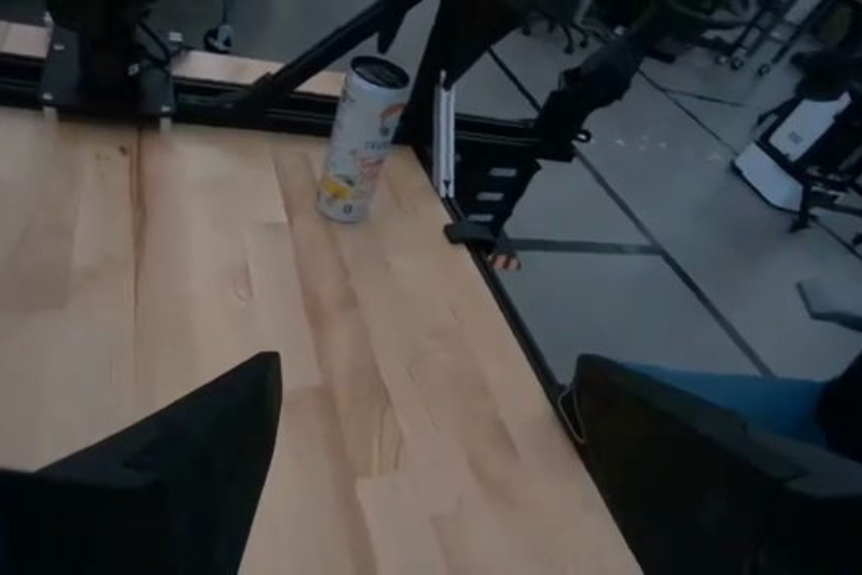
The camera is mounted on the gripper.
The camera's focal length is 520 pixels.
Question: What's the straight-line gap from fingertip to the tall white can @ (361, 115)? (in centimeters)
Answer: 39.4

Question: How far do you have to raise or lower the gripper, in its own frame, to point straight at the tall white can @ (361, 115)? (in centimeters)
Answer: up 4.7

